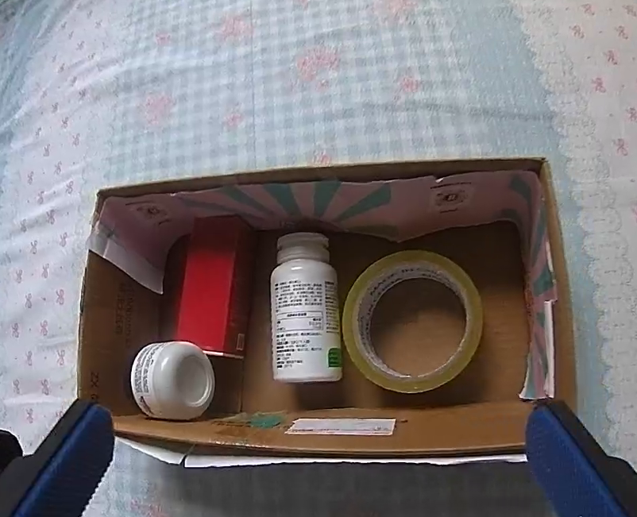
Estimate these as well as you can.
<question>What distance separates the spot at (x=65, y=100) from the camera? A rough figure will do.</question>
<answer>52 centimeters</answer>
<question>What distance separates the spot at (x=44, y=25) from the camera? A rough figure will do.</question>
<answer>58 centimeters</answer>
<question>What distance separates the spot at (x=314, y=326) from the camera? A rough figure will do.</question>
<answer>33 centimeters</answer>
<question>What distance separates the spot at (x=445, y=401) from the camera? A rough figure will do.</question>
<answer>33 centimeters</answer>
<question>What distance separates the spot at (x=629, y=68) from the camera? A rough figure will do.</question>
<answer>36 centimeters</answer>
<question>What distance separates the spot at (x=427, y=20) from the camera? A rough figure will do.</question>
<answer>42 centimeters</answer>
